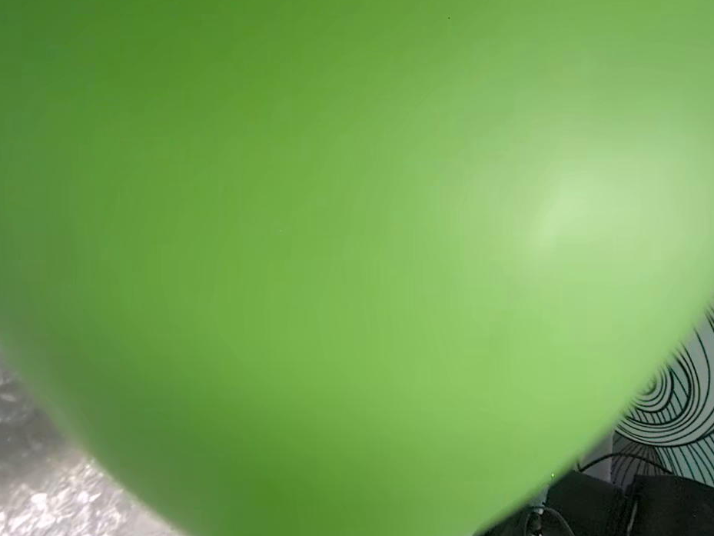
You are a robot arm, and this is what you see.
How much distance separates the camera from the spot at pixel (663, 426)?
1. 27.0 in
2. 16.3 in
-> 1
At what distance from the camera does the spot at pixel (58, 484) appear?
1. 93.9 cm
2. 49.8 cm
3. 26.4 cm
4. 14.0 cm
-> 4
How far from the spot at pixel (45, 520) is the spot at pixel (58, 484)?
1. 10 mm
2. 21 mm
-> 1
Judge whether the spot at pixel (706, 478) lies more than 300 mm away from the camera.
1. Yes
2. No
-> 1
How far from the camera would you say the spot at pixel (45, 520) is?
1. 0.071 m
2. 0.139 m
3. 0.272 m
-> 2
